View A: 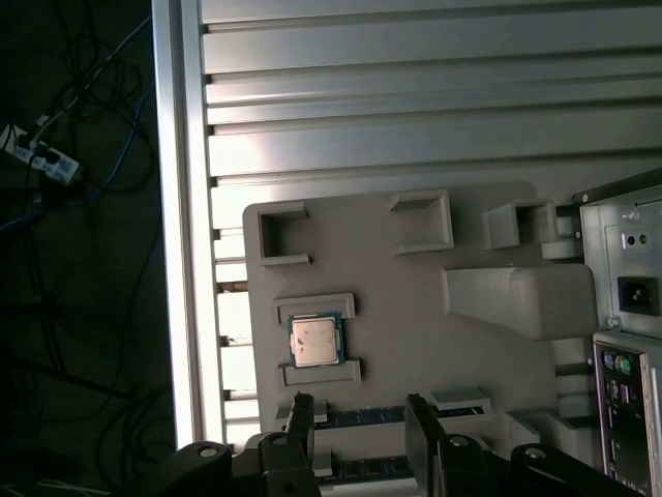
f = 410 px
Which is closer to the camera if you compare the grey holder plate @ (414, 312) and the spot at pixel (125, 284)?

The grey holder plate @ (414, 312).

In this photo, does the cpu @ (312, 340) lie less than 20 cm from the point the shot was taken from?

No.

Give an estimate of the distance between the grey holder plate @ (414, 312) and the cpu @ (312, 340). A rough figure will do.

8 cm.

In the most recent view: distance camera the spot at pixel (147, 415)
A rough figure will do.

113 cm.

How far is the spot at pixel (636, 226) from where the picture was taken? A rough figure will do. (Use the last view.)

27 cm.

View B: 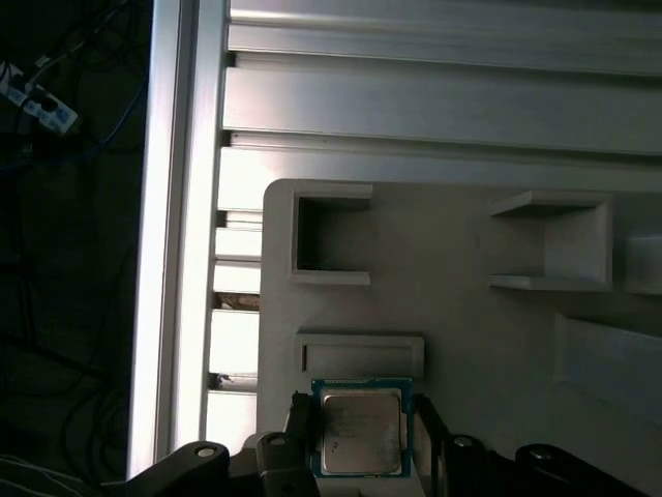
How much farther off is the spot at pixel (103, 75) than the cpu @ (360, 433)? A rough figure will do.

90 cm.

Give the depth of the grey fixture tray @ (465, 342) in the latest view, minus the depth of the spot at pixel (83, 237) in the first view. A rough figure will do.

-94 cm.

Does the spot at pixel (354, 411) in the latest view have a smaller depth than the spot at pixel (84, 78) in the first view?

Yes.

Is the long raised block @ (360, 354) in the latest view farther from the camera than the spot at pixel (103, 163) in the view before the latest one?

No.

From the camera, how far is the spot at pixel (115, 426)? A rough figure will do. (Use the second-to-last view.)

113 cm.

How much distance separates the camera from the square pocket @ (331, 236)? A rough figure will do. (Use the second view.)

19 cm.

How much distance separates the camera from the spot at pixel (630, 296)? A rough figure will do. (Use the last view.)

20 cm.

